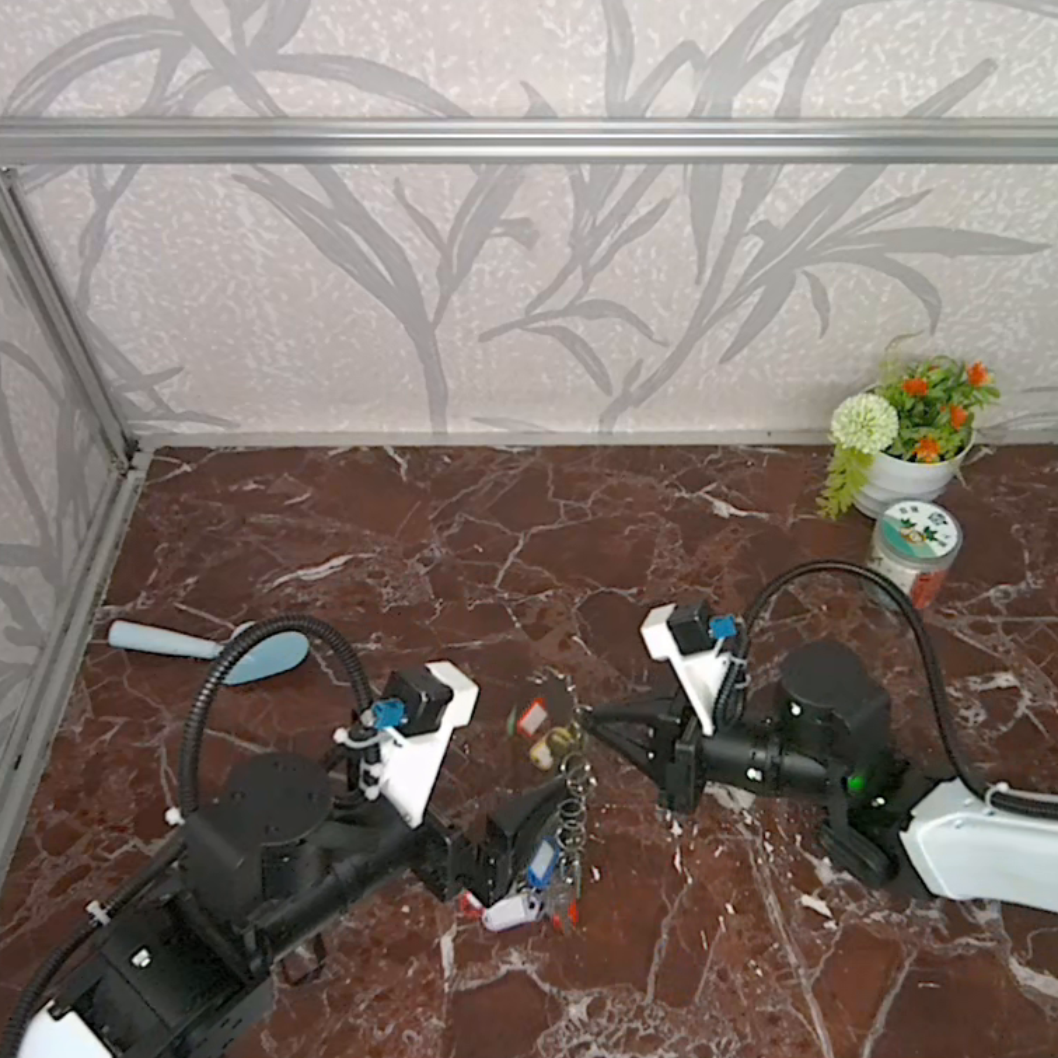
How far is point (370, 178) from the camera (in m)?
1.025
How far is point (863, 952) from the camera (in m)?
0.863
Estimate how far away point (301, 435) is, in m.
1.274
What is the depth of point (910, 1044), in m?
0.812
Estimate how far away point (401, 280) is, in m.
1.118
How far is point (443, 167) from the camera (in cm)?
101.7
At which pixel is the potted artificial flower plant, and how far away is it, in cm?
(904, 436), 106.6 cm
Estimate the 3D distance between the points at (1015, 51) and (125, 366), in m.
0.986
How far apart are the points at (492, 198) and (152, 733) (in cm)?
62.4
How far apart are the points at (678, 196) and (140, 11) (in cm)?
52.0
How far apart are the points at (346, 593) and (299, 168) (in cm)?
43.2
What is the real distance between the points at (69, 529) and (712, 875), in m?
0.815
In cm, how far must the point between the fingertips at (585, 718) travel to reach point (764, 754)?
14.5
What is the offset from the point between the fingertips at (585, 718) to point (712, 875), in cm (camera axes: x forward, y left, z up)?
10.1, -11.4, -15.6
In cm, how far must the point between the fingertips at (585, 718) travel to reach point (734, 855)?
22.5
